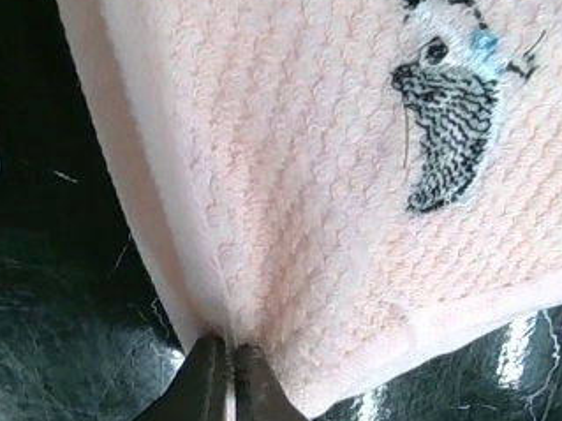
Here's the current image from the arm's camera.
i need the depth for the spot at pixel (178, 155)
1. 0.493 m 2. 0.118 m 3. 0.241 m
2
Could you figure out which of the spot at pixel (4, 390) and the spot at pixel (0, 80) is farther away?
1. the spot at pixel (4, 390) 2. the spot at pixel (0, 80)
1
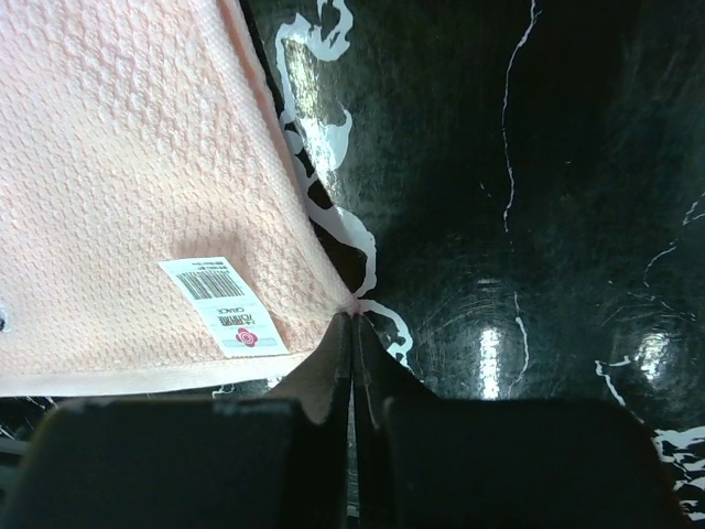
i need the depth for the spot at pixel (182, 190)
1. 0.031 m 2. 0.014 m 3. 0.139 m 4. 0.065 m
3
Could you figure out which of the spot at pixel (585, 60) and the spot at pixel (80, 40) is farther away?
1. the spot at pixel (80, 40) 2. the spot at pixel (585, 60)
1
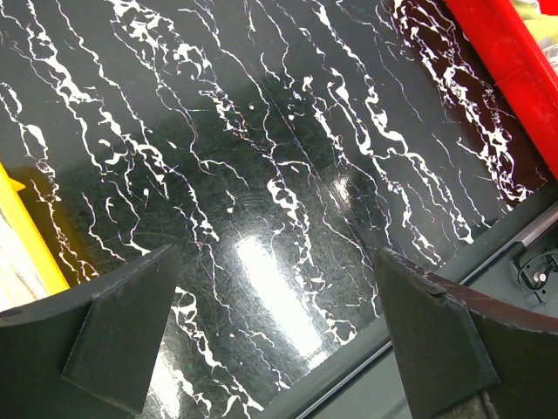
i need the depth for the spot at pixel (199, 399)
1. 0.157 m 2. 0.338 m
2
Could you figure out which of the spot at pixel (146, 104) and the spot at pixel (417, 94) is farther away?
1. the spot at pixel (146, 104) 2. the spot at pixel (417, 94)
2
